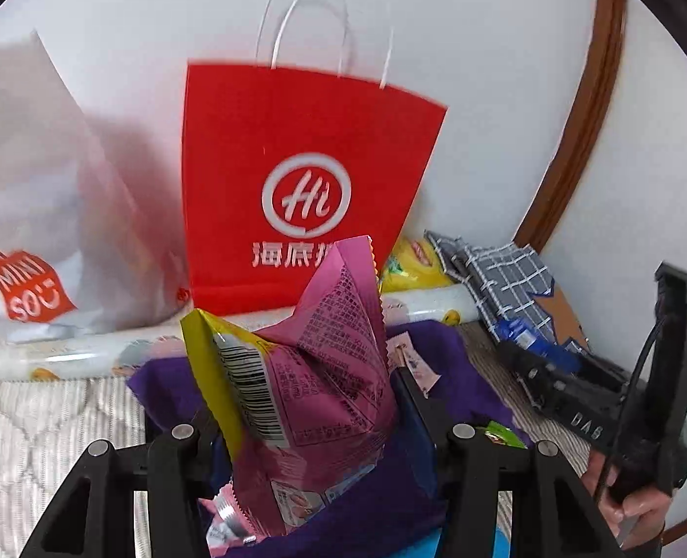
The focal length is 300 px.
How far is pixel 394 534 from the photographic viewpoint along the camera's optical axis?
17.5 centimetres

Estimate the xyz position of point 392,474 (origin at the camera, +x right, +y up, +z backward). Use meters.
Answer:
(0.046, -0.172, -0.225)

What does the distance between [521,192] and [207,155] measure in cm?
60.0

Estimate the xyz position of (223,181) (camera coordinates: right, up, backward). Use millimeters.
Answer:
(-98, 82, -228)

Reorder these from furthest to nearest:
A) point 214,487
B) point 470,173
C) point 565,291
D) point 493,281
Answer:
1. point 565,291
2. point 470,173
3. point 493,281
4. point 214,487

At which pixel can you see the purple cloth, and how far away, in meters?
[445, 376], 0.320 meters

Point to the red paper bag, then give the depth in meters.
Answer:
(298, 185), 0.255 meters

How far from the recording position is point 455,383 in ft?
1.02

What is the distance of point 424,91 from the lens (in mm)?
336

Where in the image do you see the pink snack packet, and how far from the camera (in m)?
[322,387], 0.083 m

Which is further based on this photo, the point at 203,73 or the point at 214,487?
the point at 203,73

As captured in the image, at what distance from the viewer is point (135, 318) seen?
0.24 metres

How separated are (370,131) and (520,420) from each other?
37.0 centimetres

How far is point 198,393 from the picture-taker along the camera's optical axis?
9.14 inches

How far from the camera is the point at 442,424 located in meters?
0.08

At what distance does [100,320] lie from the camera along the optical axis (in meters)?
0.21

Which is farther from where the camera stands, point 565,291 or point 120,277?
point 565,291

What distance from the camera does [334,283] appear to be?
4.38 inches

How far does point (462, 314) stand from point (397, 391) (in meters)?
0.34

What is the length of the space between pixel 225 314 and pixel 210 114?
0.689 feet

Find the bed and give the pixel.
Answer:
(43, 426)
